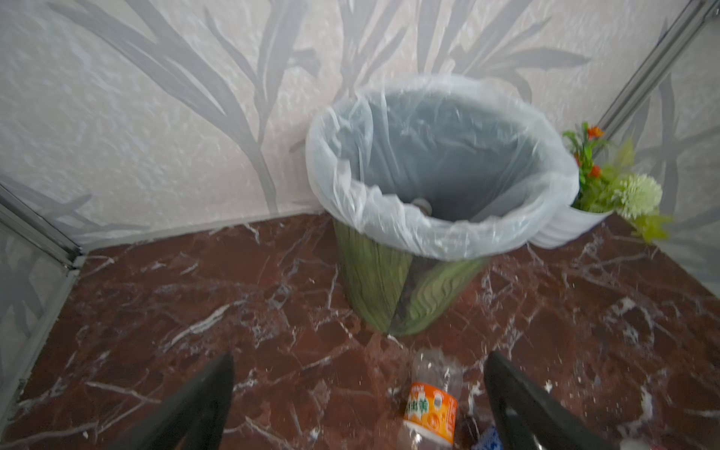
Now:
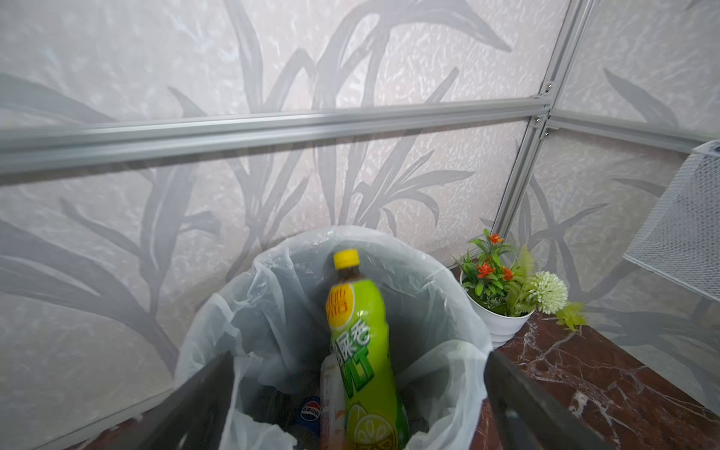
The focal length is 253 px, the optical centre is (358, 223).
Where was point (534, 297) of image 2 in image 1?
[618, 198]
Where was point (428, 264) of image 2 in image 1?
[525, 114]
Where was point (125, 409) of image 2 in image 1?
[235, 219]
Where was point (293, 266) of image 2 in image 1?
[386, 106]
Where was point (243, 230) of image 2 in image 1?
[337, 77]
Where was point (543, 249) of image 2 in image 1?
[642, 169]
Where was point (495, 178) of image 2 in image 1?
[614, 74]
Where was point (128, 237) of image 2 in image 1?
[249, 62]
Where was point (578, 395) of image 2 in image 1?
[626, 300]
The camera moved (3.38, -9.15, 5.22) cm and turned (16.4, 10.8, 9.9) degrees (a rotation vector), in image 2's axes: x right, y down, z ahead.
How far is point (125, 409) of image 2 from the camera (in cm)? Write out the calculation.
In image 1: (235, 219)
Lens distortion: small, but non-square pixels can throw off triangulation
Depth by eye ~ 40.1 cm
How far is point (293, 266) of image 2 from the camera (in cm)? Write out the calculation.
In image 1: (386, 106)
Lens distortion: small, but non-square pixels can throw off triangulation
Depth by eye ~ 30.1 cm
